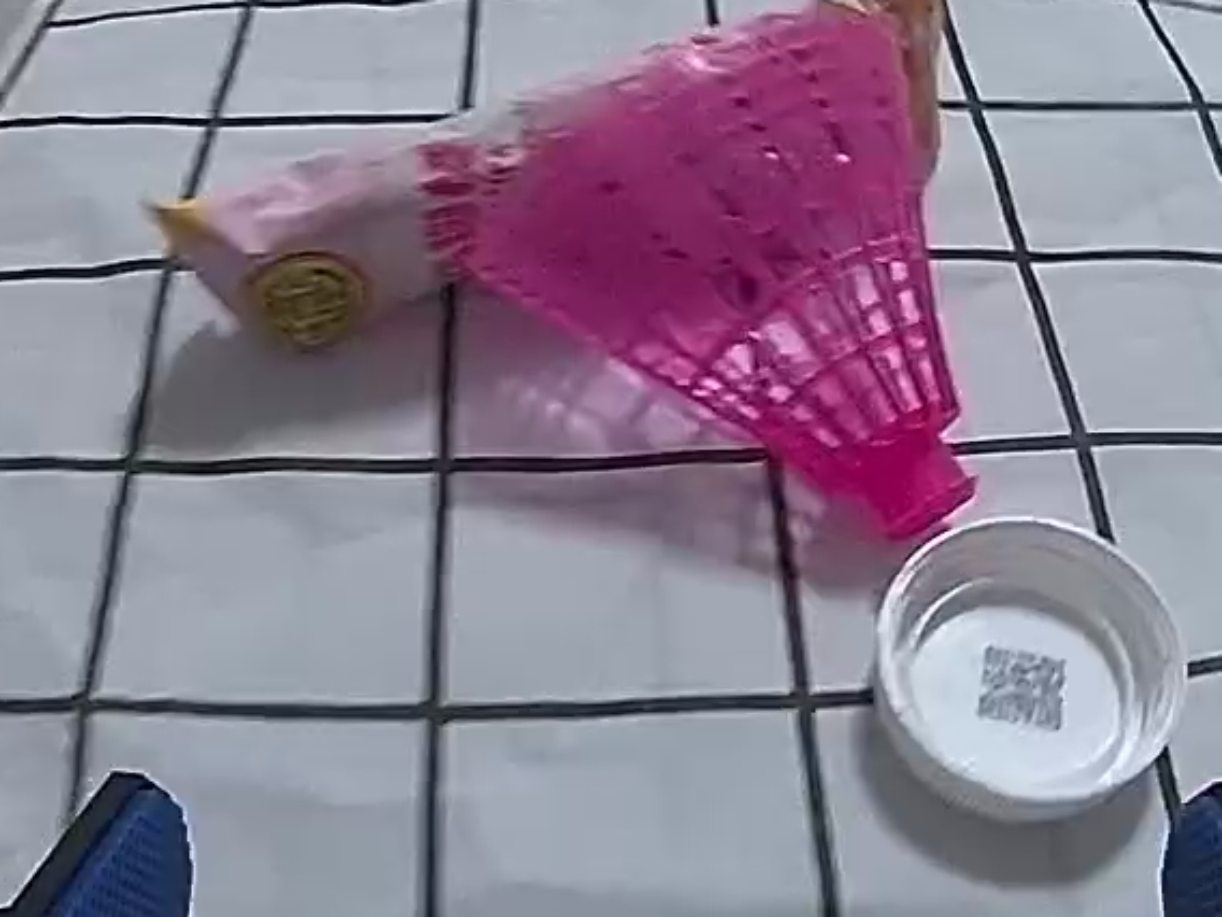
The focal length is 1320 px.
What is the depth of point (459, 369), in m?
0.20
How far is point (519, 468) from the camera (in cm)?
18.8
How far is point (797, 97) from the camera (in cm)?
18.1
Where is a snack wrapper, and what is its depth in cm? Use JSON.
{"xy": [336, 240], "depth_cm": 18.1}
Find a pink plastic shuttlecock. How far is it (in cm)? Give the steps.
Location: (719, 220)
Opposite edges: (682, 400), (899, 45)
Apparent span = √((899 - 682)² + (400 - 45)²) = 416 px
Physical span ≈ 6.1 cm
Depth = focal length × physical span / apparent span = 1320 × 6.1 / 416 = 19.4 cm
